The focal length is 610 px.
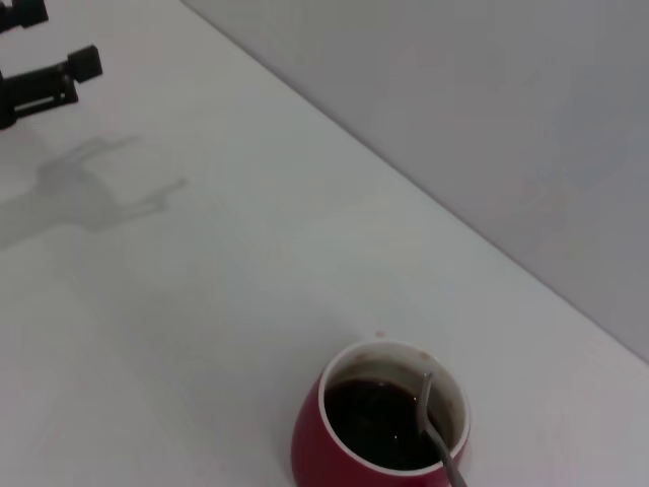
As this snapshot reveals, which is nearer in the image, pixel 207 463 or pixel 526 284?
pixel 207 463

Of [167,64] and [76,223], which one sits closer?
[76,223]

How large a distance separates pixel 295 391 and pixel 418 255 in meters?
0.164

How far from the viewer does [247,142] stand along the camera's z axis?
56.3cm

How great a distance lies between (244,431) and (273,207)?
198 mm

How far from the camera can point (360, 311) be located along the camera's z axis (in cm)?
45.6

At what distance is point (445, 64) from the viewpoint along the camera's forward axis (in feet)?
1.508

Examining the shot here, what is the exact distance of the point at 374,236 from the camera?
0.510m

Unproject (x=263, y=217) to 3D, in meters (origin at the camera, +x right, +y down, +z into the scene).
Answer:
(-0.056, -0.023, 0.504)

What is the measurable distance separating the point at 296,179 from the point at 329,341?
16.8cm

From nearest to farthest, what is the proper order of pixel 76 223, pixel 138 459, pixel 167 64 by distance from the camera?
pixel 138 459, pixel 76 223, pixel 167 64

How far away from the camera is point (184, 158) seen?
1.754ft

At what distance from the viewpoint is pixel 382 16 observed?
484 millimetres

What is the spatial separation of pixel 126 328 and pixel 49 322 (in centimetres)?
4.9

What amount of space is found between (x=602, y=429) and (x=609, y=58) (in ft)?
0.806

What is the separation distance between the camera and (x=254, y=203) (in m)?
0.513

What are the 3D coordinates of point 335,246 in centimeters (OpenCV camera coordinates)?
(0.3, 0.1, 49.7)

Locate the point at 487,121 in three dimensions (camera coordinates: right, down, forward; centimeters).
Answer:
(11.6, -9.2, 46.0)

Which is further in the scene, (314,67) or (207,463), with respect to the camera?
(314,67)

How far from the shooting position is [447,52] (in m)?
0.453

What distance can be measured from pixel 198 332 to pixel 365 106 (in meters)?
0.258

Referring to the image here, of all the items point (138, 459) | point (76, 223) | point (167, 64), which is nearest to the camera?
point (138, 459)

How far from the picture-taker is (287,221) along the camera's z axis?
505 millimetres
